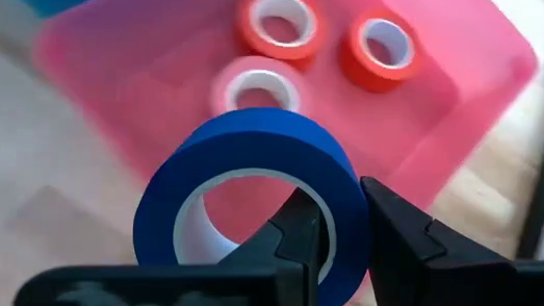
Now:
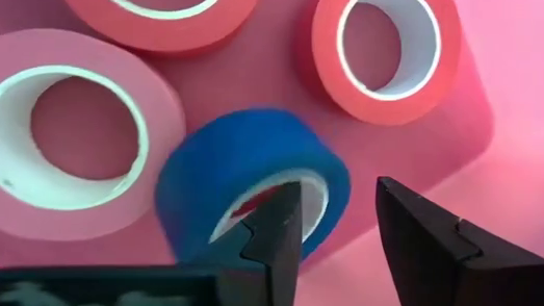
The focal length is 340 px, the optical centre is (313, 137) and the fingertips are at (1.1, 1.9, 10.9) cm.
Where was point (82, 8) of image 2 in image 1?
[256, 44]
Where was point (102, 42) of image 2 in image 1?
[268, 58]
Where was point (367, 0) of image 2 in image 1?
[371, 36]
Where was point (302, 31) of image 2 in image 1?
[342, 49]
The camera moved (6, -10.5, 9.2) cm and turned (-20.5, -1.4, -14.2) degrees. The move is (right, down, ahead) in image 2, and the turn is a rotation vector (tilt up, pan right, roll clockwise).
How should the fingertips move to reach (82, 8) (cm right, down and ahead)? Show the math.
Same point in image 1: (256, 44)
Lens distortion: small
With the camera's turn undone = (256, 44) rotated by (20.5, 1.4, 14.2) degrees = (301, -120)
Disparity in x = 301 - 82 = 219 px
Pixels from centre = 301 - 313 = -12 px
Depth = (focal length × move right - pixels from centre × move ahead) / disparity = (340 × 6 - (-12) × 9.2) / 219 = (2040 - (-110.4)) / 219 = 2150.4 / 219 = 9.8 cm
Right of the camera = (x - centre x) × depth / focal length = (82 - 313) × 9.8 / 340 = -6.7 cm
Down from the camera = (y - centre y) × depth / focal length = (8 - 137) × 9.8 / 340 = -3.7 cm
From the fingertips = (right, down, depth) - fingertips = (-6.7, -3.7, 9.8) - (1.1, 1.9, 10.9) = (-7.8, -5.6, -1.1) cm
Would closing now pinch that exact spot? no
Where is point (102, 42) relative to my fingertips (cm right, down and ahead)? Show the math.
Same point in image 1: (268, 58)
Lens distortion: small
With the camera's turn undone = (268, 58) rotated by (20.5, 1.4, 14.2) degrees = (311, -97)
Disparity in x = 311 - 102 = 209 px
Pixels from centre = 311 - 313 = -2 px
Depth = (focal length × move right - pixels from centre × move ahead) / disparity = (340 × 6 - (-2) × 9.2) / 209 = (2040 - (-18.4)) / 209 = 2058.4 / 209 = 9.8 cm
Right of the camera = (x - centre x) × depth / focal length = (102 - 313) × 9.8 / 340 = -6.1 cm
Down from the camera = (y - centre y) × depth / focal length = (42 - 137) × 9.8 / 340 = -2.7 cm
From the fingertips = (right, down, depth) - fingertips = (-6.1, -2.7, 9.8) - (1.1, 1.9, 10.9) = (-7.2, -4.6, -1.1) cm
Would closing now pinch that exact spot? no
